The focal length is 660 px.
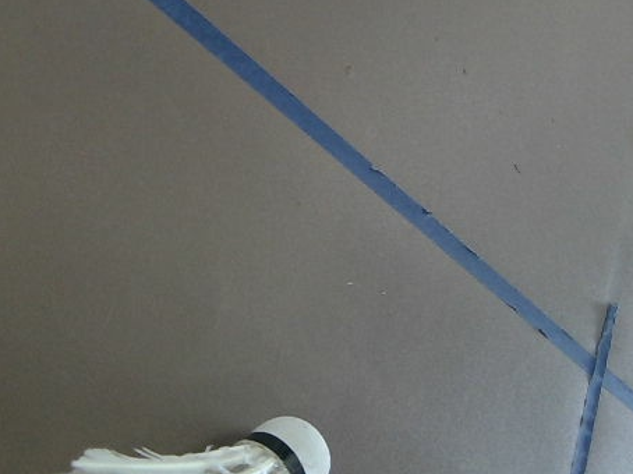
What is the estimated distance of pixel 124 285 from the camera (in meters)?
0.20

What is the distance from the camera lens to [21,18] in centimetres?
19.6

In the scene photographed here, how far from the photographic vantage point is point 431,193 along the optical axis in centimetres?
28.7

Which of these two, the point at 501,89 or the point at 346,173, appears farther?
the point at 501,89

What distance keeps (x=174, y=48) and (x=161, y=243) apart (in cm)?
6.9

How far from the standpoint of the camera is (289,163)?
24.5cm

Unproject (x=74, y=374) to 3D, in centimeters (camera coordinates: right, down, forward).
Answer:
(-6.9, 3.9, 18.8)

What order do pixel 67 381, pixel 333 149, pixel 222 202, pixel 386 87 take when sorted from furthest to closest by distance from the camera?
pixel 386 87 → pixel 333 149 → pixel 222 202 → pixel 67 381

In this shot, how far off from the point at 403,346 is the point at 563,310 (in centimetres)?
11.1

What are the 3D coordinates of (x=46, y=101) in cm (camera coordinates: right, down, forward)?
(-8.1, -4.1, 19.6)

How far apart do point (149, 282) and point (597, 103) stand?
0.965 ft

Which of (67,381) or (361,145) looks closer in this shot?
(67,381)

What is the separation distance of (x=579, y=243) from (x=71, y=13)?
26.8 centimetres

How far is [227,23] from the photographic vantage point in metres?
0.24

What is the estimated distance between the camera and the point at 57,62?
20.1 cm

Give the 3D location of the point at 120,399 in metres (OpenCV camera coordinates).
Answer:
(-0.058, 0.048, 0.194)

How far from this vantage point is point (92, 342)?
0.19 meters

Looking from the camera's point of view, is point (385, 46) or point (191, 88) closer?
point (191, 88)

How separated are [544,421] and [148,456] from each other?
19.2cm

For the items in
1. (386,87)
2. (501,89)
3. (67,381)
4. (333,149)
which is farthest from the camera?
(501,89)

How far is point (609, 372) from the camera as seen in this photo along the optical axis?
0.34 meters

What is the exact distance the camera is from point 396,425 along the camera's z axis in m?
0.25

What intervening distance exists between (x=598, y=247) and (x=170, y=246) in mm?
247
